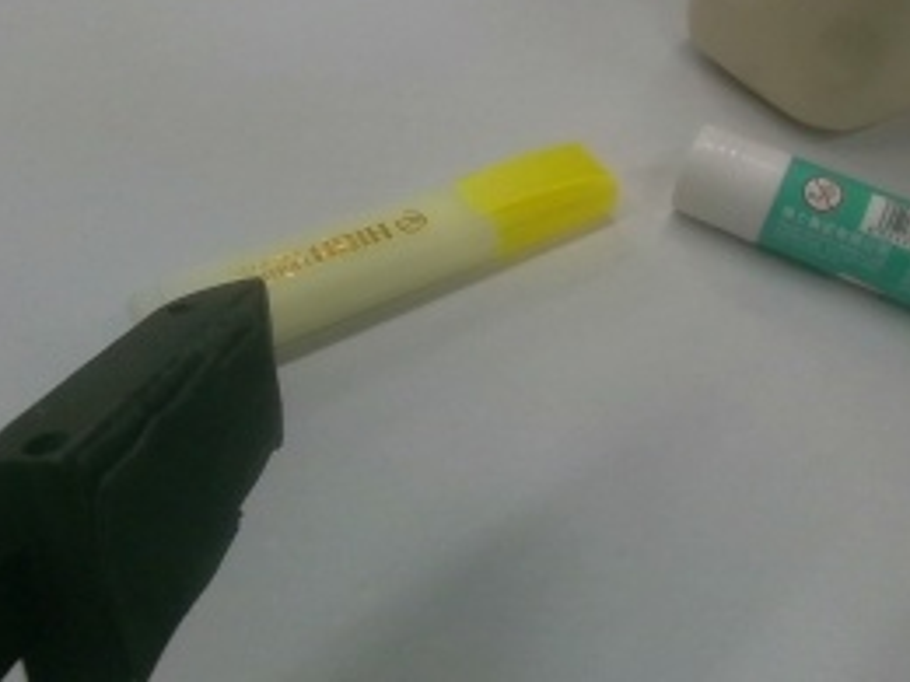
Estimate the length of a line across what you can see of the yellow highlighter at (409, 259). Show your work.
Physical span ≈ 2.3 cm
Edges: (391, 211), (424, 300)
Span in pixels = √((424 - 391)² + (300 - 211)²) = 95 px
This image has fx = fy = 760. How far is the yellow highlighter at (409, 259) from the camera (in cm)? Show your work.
Distance from the camera = focal length · physical span / span in pixels = 760 · 2.3 / 95 = 18.4 cm
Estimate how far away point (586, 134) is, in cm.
24.0
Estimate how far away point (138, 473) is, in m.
0.062
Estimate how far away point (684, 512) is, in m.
0.156
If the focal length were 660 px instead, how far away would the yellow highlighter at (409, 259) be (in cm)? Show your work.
Distance from the camera = focal length · physical span / span in pixels = 660 · 2.3 / 95 = 16.0 cm
